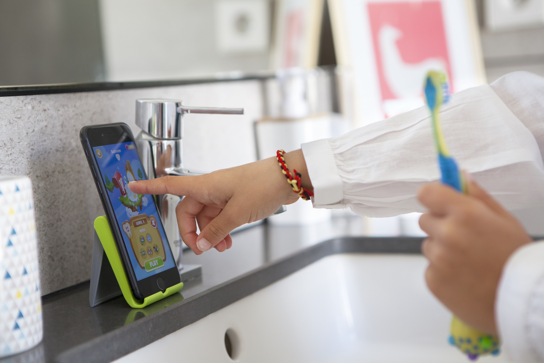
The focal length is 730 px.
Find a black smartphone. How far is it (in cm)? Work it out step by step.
Position in the image: (130, 209)
Opposite edges: (100, 125), (159, 290)
Size in the image = sqrt((159 - 100)^2 + (290 - 125)^2) = 175 px
Physical size ≈ 13.5 cm
Depth = focal length * physical size / size in the image = 730 * 13.5 / 175 = 56.3 cm
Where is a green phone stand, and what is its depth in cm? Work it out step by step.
Position in the image: (114, 272)
Opposite edges: (95, 220), (141, 307)
Size in the image = sqrt((141 - 95)^2 + (307 - 220)^2) = 98 px
Physical size ≈ 7.4 cm
Depth = focal length * physical size / size in the image = 730 * 7.4 / 98 = 55.1 cm
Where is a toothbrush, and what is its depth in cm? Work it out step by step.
Position in the image: (434, 105)
Opposite edges: (432, 71), (452, 187)
Size in the image = sqrt((452 - 432)^2 + (187 - 71)^2) = 118 px
Physical size ≈ 6.7 cm
Depth = focal length * physical size / size in the image = 730 * 6.7 / 118 = 41.4 cm
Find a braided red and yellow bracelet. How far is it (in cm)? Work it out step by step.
Position in the image: (293, 178)
Opposite edges: (276, 152), (308, 200)
Size in the image = sqrt((308 - 276)^2 + (200 - 152)^2) = 58 px
Physical size ≈ 4.5 cm
Depth = focal length * physical size / size in the image = 730 * 4.5 / 58 = 56.6 cm
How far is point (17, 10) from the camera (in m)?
0.571
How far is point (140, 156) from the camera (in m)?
0.608
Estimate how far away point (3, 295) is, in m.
0.465
